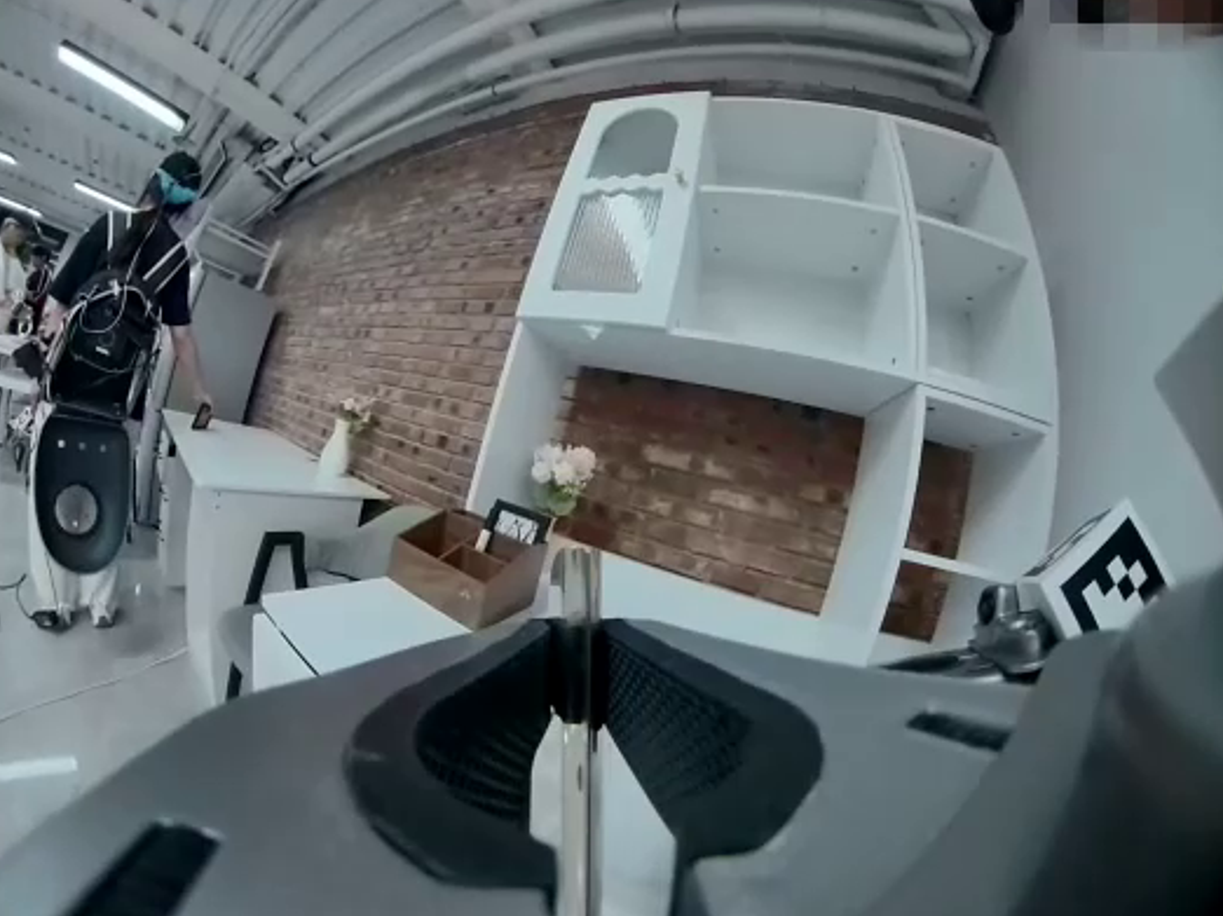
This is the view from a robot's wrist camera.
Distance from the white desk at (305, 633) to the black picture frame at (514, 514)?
approx 37.0 cm

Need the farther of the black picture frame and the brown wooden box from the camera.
Farther: the black picture frame

